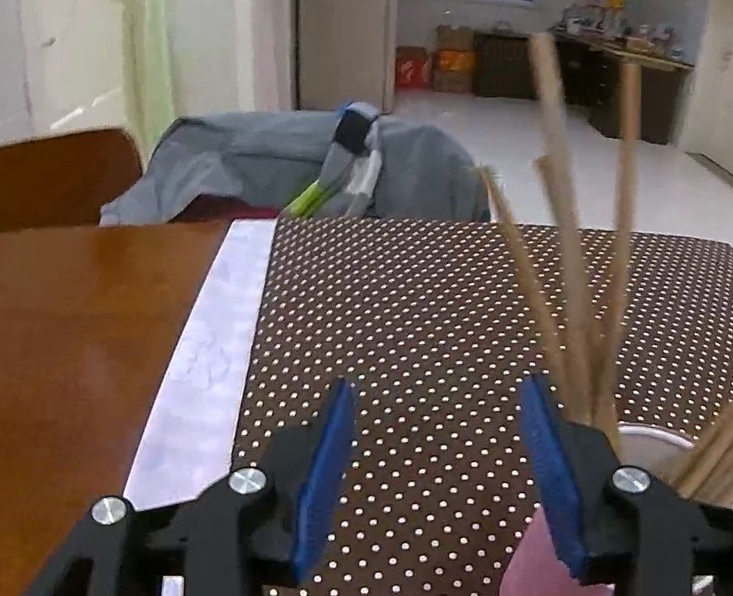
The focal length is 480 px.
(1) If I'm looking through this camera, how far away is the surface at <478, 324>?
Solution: The surface at <478, 324> has a depth from the camera of 38.8cm.
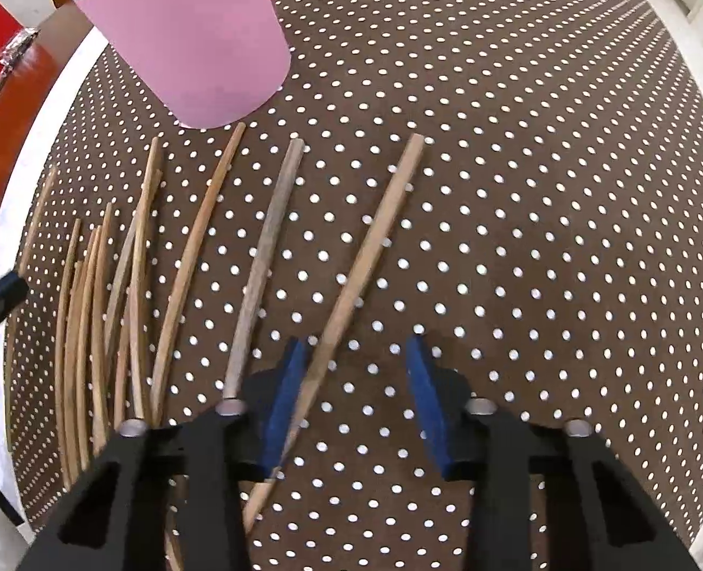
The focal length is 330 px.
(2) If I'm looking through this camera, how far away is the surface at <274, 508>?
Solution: The surface at <274, 508> has a depth from the camera of 12.4cm.
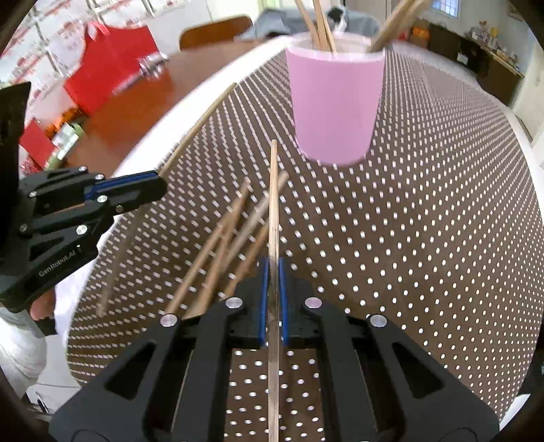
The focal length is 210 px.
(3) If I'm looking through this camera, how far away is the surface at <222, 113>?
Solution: The surface at <222, 113> has a depth from the camera of 28.8cm.
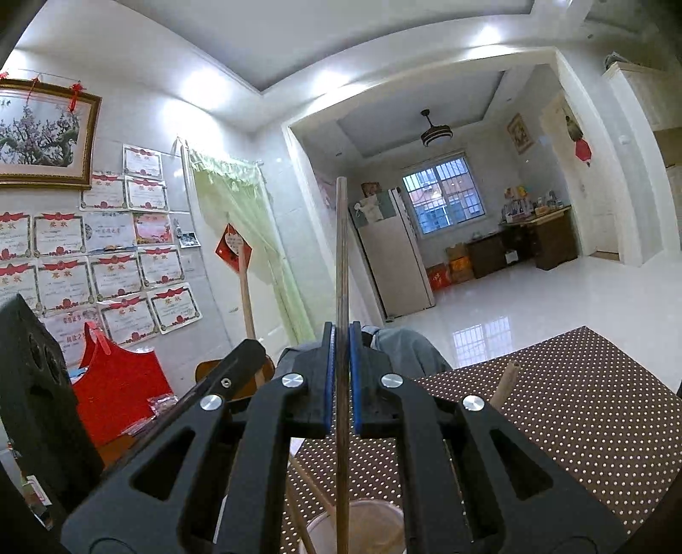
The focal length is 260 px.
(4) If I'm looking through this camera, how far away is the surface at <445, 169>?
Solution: The surface at <445, 169> has a depth from the camera of 432.3cm.
